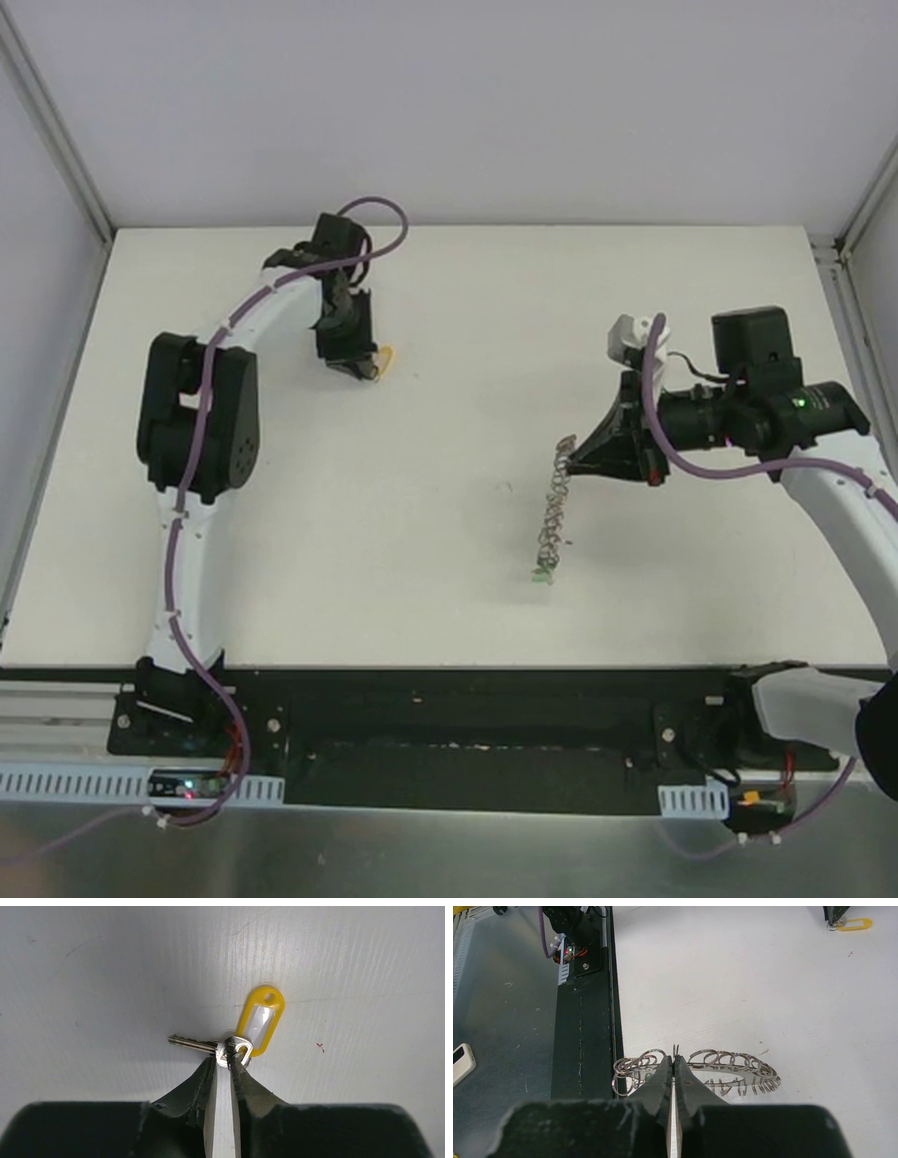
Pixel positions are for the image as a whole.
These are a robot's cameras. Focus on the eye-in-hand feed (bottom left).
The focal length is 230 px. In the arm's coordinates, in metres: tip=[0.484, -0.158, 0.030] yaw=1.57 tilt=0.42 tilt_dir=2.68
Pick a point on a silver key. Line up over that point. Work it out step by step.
Silver key: at (195, 1044)
Where the gripper would land: (222, 1059)
Offset right in the picture: about -0.017 m
Offset up in the picture: about 0.012 m
Picture right, in the arm's axes = (cos(yaw), sin(yaw)) = (cos(1.57), sin(1.57)) = (0.001, 1.000)
Picture up, in the arm's axes = (-sin(yaw), cos(yaw)) = (-1.000, 0.001)
Move = offset right * picture right + offset up * picture up = -0.017 * (0.001, 1.000) + 0.012 * (-1.000, 0.001) = (-0.012, -0.017) m
New position = tip + move = (0.484, -0.158) + (-0.012, -0.017) = (0.472, -0.175) m
Distance to move = sqrt((-0.012)^2 + (-0.017)^2) = 0.021 m
Lined up before moving (within 0.02 m)? 0.021 >= 0.02, so no
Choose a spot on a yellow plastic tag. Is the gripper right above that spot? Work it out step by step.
Yellow plastic tag: at (261, 1018)
Where the gripper would land: (222, 1059)
Offset right in the picture: about 0.025 m
Offset up in the picture: about 0.027 m
Picture right, in the arm's axes = (cos(yaw), sin(yaw)) = (cos(1.57), sin(1.57)) = (0.001, 1.000)
Picture up, in the arm's axes = (-sin(yaw), cos(yaw)) = (-1.000, 0.001)
Move = offset right * picture right + offset up * picture up = 0.025 * (0.001, 1.000) + 0.027 * (-1.000, 0.001) = (-0.027, 0.025) m
New position = tip + move = (0.484, -0.158) + (-0.027, 0.025) = (0.457, -0.133) m
Distance to move = sqrt((-0.027)^2 + 0.025^2) = 0.037 m
Lined up (within 0.02 m)? 0.037 >= 0.02, so no
